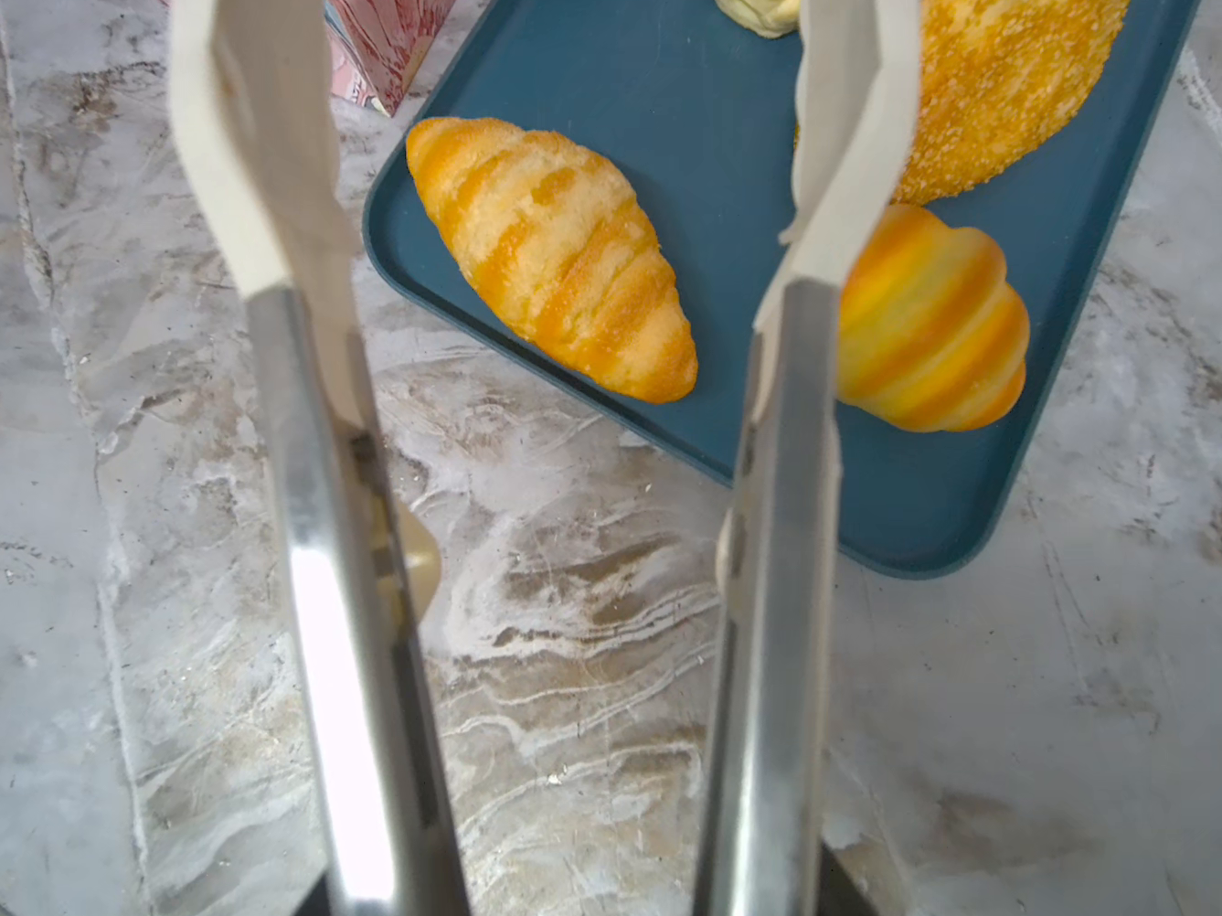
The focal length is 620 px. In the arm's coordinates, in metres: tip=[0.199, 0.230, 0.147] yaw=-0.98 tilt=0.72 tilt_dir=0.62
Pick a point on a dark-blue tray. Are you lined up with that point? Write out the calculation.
Dark-blue tray: pixel (605, 50)
Where the gripper would land if lowered straight down: (585, 681)
Gap right in the picture ≈ 0.010 m
Gap up in the picture ≈ 0.250 m
Picture right, in the arm's axes = (cos(yaw), sin(yaw)) = (cos(-0.98), sin(-0.98)) = (0.557, -0.830)
Picture up, in the arm's axes = (-sin(yaw), cos(yaw)) = (0.830, 0.557)
Move = gap right × picture right + gap up × picture up = 0.010 × (0.557, -0.830) + 0.250 × (0.830, 0.557) = (0.213, 0.131) m
Target = tip + move = (0.199, 0.230) + (0.213, 0.131) = (0.412, 0.361) m
Distance to move = √(0.213² + 0.131²) = 0.250 m
Lined up (within 0.02 m)? 0.250 ≥ 0.02, so no
